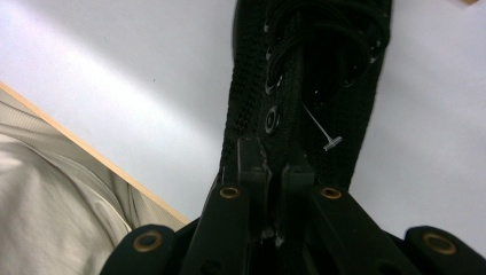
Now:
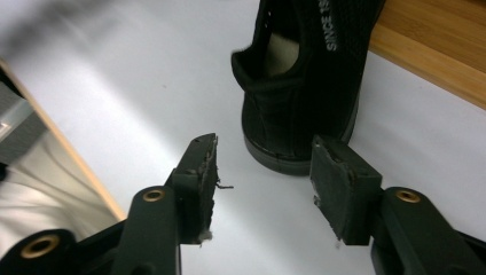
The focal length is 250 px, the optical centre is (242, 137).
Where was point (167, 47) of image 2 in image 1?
out of view
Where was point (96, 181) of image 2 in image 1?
[38, 111]
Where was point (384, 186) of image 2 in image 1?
hidden
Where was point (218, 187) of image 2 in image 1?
hidden
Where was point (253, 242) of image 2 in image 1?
[207, 145]
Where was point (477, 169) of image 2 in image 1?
[411, 47]
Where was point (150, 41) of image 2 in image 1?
out of view
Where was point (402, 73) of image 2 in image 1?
out of view
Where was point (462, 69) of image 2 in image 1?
out of view
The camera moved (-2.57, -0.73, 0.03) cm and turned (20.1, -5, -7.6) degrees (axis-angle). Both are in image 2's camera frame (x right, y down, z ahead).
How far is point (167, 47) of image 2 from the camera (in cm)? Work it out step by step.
Same point in image 1: out of view, so can't triangulate
Depth by eye: about 26.7 cm
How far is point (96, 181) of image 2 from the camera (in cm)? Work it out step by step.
Same point in image 1: (38, 111)
Lens distortion: small
Corrected for the turn = (38, 111) rotated by (-20.1, 5, 7.6) degrees = (70, 174)
Shift in x = 70 - 96 = -26 px
Pixels from centre = 70 - 242 = -172 px
Depth = (focal length * move right - pixels from centre * move ahead) / shift = (250 * (-2.57) - (-172) * 0.03) / (-26) = (-642.5 - (-5.16)) / (-26) = -637.34 / (-26) = 24.5 cm
